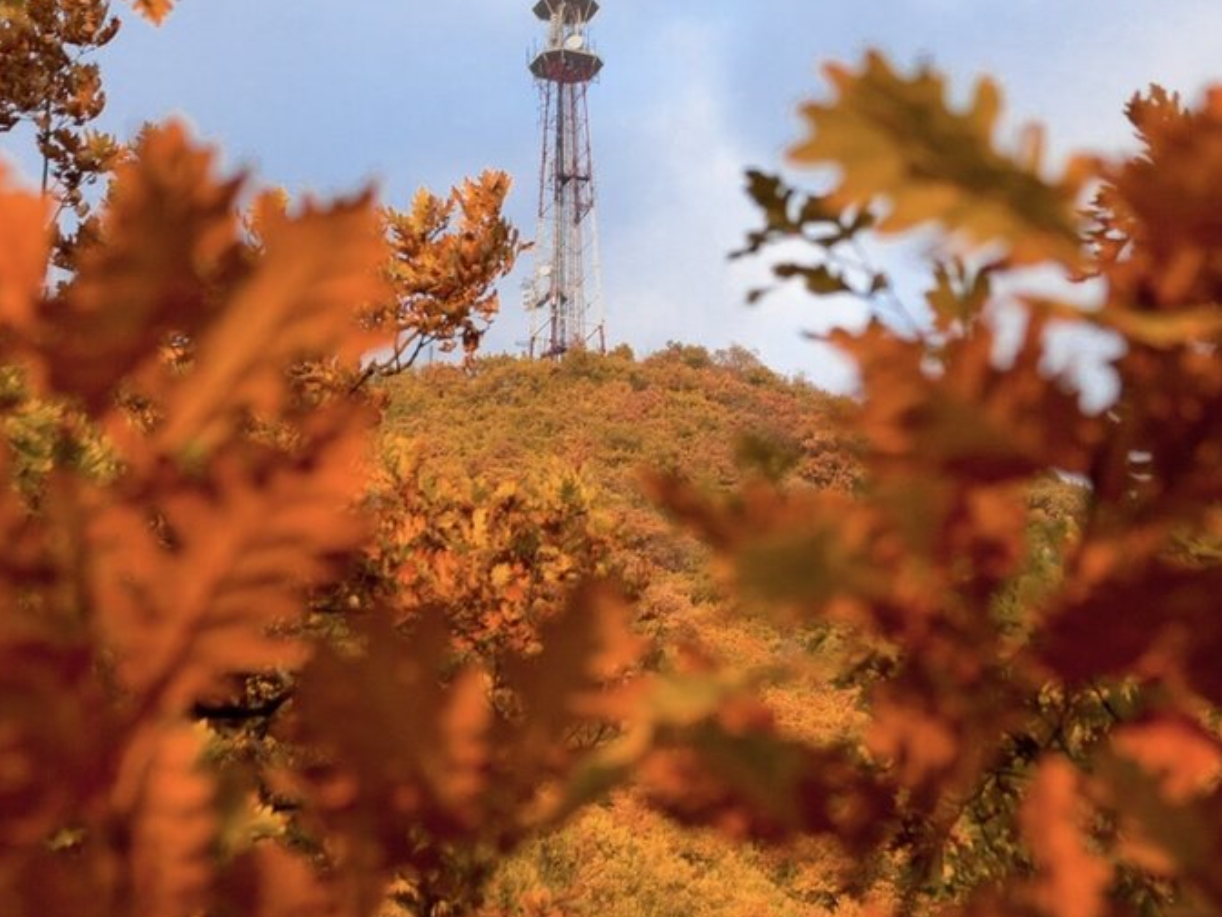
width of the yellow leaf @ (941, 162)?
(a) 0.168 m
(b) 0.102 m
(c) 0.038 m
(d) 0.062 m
(d)

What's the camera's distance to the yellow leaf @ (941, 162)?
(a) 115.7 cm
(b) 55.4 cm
(b)

